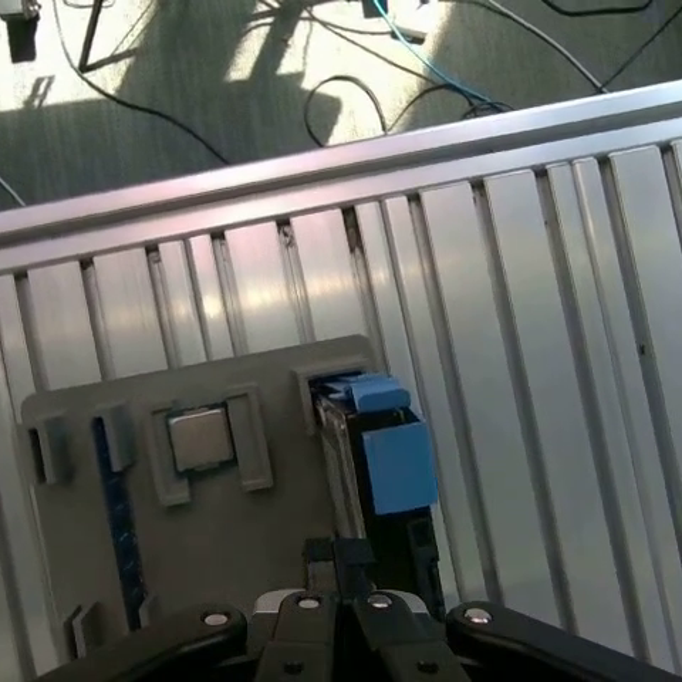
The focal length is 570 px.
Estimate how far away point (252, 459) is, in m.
0.32
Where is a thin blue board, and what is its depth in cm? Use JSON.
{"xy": [124, 547], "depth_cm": 30.5}
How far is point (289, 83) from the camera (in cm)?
117.8
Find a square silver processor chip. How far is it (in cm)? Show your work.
Position in the image: (199, 436)
Endpoints: (195, 409), (206, 469)
Size in the image = sqrt((206 - 195)**2 + (469 - 409)**2) = 61 px
Physical size ~ 3.4 cm
Distance = focal length * physical size / size in the image = 570 * 3.4 / 61 = 31.8 cm
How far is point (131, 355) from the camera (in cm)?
33.4
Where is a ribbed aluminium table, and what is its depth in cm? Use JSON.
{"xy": [556, 326], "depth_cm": 33.8}
